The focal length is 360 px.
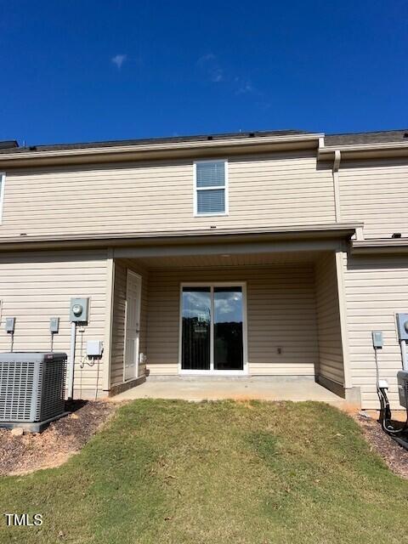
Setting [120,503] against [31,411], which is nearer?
[120,503]

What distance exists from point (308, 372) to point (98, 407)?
15.9 ft

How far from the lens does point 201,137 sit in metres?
9.71

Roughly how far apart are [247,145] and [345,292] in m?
4.29

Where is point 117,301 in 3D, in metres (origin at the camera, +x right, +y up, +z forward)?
(-1.71, -0.58, 7.11)

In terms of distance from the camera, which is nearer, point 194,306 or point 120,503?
point 120,503

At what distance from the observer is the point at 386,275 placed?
6270 mm

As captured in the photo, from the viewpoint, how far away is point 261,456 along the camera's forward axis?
4145mm

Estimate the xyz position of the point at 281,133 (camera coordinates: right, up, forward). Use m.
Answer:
(2.07, 3.69, 9.54)

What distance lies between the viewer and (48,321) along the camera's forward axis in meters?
6.92

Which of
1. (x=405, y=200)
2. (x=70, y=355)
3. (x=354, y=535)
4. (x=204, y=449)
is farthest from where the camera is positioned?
(x=405, y=200)

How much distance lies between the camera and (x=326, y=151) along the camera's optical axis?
8.27 meters

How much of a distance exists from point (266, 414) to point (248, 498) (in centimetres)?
216

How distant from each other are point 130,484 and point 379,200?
7605 mm

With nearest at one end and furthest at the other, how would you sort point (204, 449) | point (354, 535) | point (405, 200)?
point (354, 535), point (204, 449), point (405, 200)

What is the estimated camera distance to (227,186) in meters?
8.62

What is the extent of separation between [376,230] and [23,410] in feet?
24.8

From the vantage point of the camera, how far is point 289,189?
8.49 meters

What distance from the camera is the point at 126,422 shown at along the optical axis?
5082mm

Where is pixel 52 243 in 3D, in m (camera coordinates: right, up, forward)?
(-2.92, 0.55, 6.91)

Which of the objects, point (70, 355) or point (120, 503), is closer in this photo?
point (120, 503)

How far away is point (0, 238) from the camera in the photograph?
7.02m

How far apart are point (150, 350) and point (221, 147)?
17.2ft
